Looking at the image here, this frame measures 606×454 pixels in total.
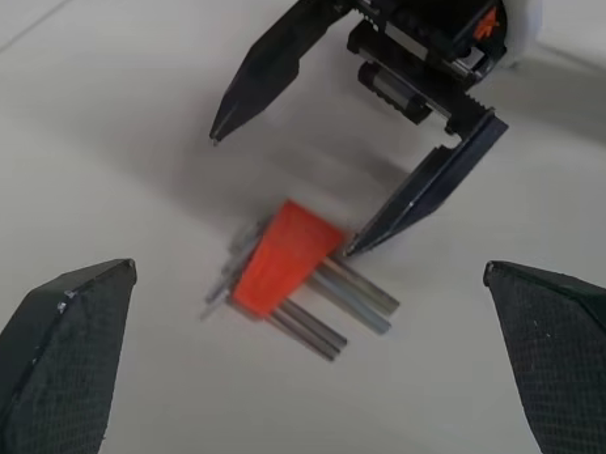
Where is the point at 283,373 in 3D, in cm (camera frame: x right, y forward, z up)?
(-0.7, 17.7, -5.1)

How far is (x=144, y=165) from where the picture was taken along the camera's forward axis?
0.22 metres

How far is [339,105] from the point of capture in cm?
25.1

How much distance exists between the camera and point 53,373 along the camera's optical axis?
0.209ft

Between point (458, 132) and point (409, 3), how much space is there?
4.8cm

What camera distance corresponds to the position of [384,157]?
0.24m

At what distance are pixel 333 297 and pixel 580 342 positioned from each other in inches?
4.87

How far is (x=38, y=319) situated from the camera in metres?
0.07

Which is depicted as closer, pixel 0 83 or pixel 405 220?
pixel 405 220

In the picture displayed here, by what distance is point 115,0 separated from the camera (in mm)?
280

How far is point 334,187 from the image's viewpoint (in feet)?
0.74

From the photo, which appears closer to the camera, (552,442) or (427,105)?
(552,442)

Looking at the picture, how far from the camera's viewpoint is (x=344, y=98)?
0.831 ft

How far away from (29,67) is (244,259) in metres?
0.15

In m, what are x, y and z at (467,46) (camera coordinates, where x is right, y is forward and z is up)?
(0.055, 0.178, 0.060)

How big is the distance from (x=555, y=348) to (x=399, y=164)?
161mm

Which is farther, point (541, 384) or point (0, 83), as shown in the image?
point (0, 83)

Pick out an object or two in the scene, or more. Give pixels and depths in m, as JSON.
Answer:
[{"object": "holder", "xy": [287, 261], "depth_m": 0.197}]
